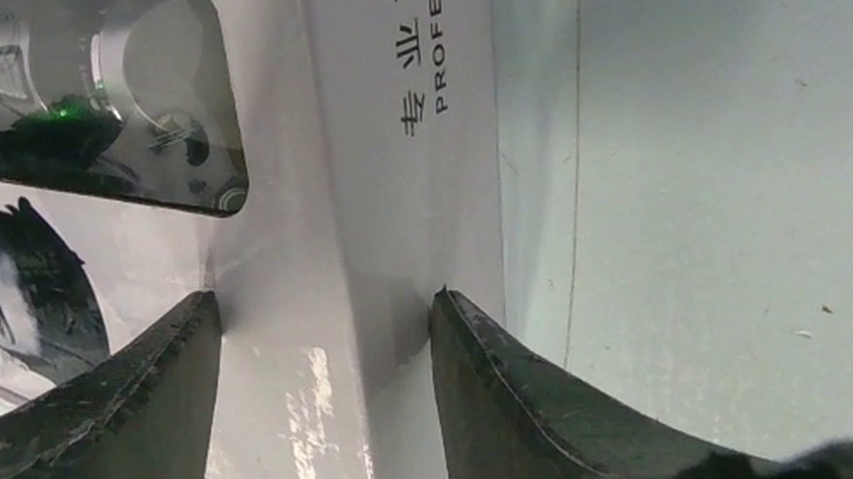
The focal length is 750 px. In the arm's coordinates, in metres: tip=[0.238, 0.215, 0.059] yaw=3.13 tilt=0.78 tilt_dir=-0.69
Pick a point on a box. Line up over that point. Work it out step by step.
Box: pixel (125, 9)
Where the gripper would land: (325, 306)
Offset right in the picture ≈ -0.032 m
Offset up in the picture ≈ 0.057 m
Picture right, in the arm's axes = (cos(yaw), sin(yaw)) = (cos(3.13), sin(3.13)) = (-1.000, 0.012)
Picture up, in the arm's axes = (-sin(yaw), cos(yaw)) = (-0.012, -1.000)
Move = offset right · picture right + offset up · picture up = -0.032 · (-1.000, 0.012) + 0.057 · (-0.012, -1.000) = (0.031, -0.057) m
New position = tip + move = (0.238, 0.215) + (0.031, -0.057) = (0.269, 0.158) m
Length of the move = √(0.031² + (-0.057)²) = 0.065 m
Lined up already (within 0.02 m)? 0.065 ≥ 0.02, so no
